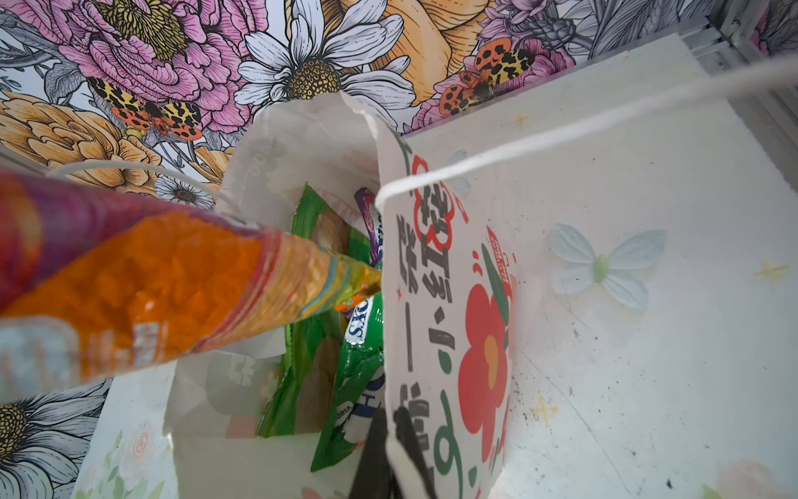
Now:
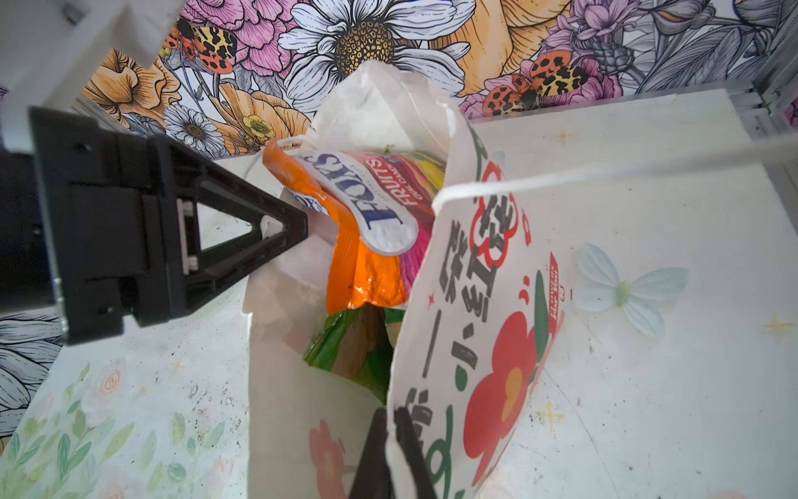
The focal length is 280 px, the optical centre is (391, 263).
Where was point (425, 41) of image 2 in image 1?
[366, 65]
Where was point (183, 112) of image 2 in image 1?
[170, 181]
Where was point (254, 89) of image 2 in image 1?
[226, 146]
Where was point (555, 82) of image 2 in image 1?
[503, 69]
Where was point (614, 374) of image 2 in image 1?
[603, 355]
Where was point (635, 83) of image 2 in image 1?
[584, 49]
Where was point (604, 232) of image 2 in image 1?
[573, 208]
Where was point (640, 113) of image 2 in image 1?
[593, 79]
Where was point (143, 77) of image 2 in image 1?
[129, 159]
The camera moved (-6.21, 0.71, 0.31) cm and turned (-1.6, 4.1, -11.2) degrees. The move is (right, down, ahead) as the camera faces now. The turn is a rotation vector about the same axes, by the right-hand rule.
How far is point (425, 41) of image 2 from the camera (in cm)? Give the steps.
Match in image 1: (366, 65)
Lens distortion: small, but non-square pixels can throw off triangulation
Estimated depth ≈ 41.7 cm
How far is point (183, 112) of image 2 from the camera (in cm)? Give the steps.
Match in image 1: (170, 181)
Lens distortion: small, but non-square pixels can throw off triangulation
Estimated depth ≈ 59.3 cm
